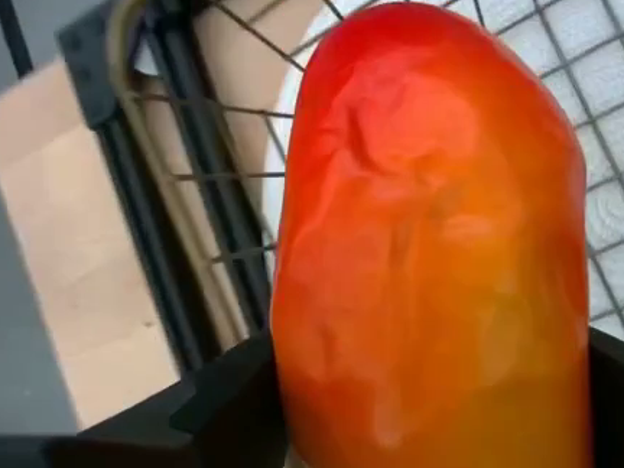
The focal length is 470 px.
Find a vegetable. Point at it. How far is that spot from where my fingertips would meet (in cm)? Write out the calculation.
Where the fingertips would meet: at (424, 339), depth ~ 11.0 cm
Vegetable: at (429, 312), depth ~ 7.0 cm
Ahead = object depth - fingertip depth = 7.0 - 11.0 = -4.0 cm
Right of the fingertips ~ -0.3 cm
Down from the fingertips ~ -1.1 cm
Distance = sqrt(ahead**2 + right**2 + down**2) = sqrt((-4.0)**2 + (-0.3)**2 + (-1.1)**2) = 4.2 cm
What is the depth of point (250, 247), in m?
0.256
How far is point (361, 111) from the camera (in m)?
0.078
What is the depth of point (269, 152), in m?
0.255
